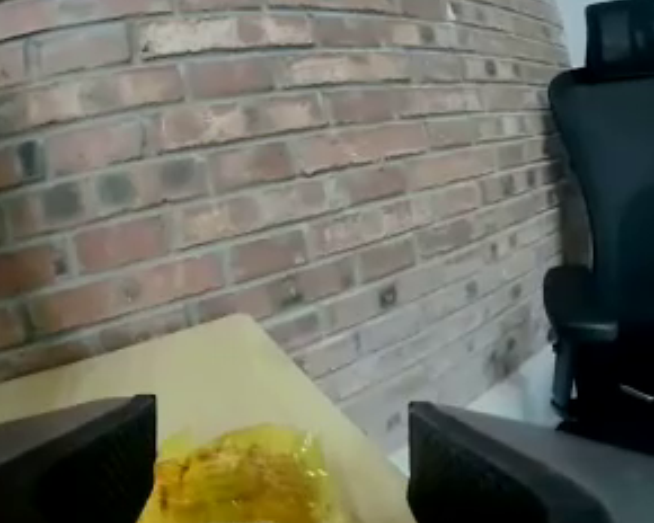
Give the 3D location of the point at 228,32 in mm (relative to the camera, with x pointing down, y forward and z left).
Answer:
(-290, 363, 117)

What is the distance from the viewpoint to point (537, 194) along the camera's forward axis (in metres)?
0.738

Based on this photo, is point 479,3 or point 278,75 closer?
point 278,75

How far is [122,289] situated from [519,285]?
78.1 cm

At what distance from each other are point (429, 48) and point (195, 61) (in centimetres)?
40.3

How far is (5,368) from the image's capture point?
0.964 feet

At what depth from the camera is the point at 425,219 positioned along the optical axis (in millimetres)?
563

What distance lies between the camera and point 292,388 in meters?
0.249

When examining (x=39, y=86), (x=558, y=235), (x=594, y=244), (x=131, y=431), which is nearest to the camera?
(x=131, y=431)

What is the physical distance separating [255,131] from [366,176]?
0.177m

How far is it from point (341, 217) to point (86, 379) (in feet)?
1.239

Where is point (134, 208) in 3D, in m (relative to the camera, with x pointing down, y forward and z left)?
(-0.059, 0.347, 0.219)

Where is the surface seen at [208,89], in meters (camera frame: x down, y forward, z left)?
(-0.210, 0.364, 0.140)

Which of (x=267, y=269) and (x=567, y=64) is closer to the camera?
(x=267, y=269)

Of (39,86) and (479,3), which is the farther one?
(479,3)

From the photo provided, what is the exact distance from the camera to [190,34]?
34.1 centimetres

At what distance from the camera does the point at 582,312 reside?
1.355 feet

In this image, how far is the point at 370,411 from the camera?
1.891 ft

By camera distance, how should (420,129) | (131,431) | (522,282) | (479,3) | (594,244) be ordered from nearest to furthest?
(131,431) < (420,129) < (479,3) < (594,244) < (522,282)

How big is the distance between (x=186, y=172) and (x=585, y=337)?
0.534m

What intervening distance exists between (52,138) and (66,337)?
0.762ft

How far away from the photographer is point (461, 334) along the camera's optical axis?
0.661 metres

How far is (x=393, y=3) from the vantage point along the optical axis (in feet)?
1.564
